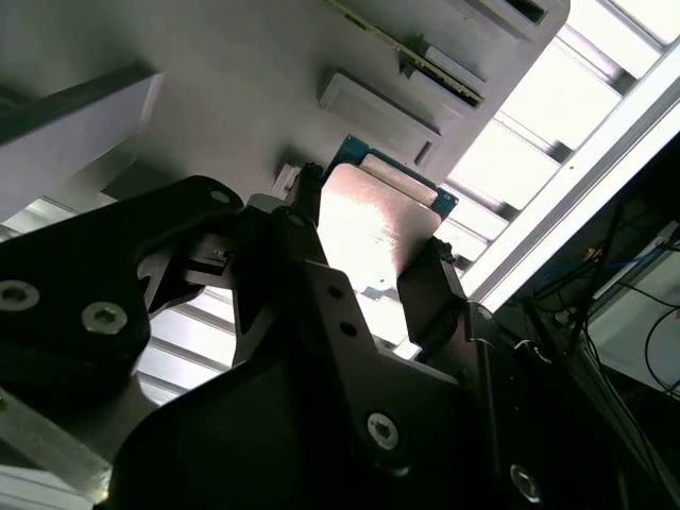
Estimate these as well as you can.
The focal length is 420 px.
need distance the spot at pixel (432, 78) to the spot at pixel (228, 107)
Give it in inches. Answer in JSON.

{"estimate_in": 3.7}

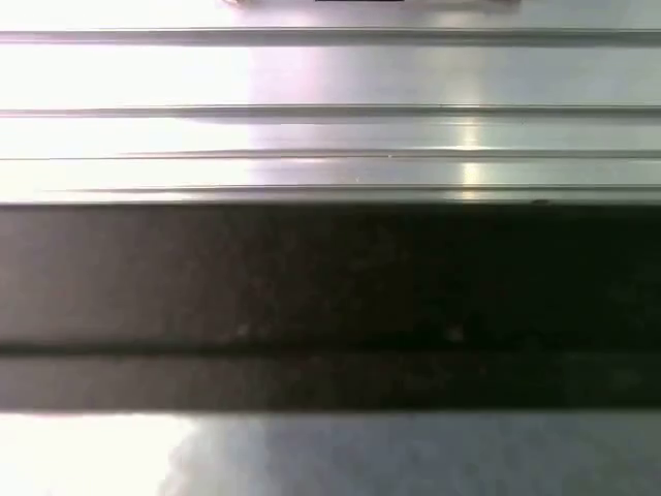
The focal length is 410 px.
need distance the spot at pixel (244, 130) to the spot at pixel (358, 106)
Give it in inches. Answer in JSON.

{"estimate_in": 2.3}

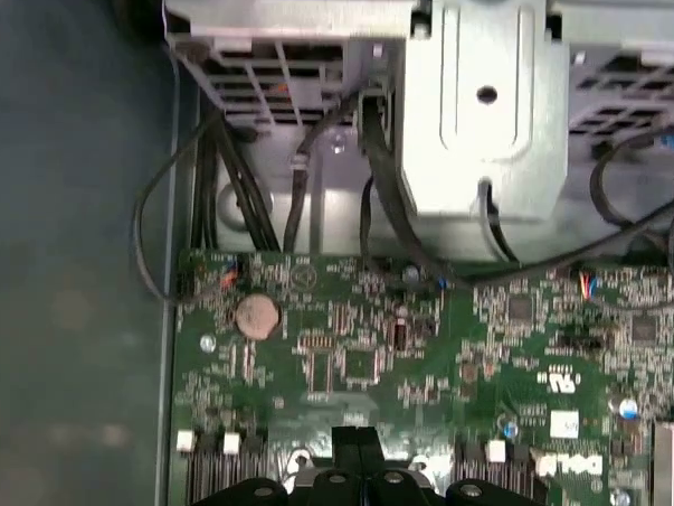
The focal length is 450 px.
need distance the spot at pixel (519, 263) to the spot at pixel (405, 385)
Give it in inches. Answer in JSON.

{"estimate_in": 3.1}

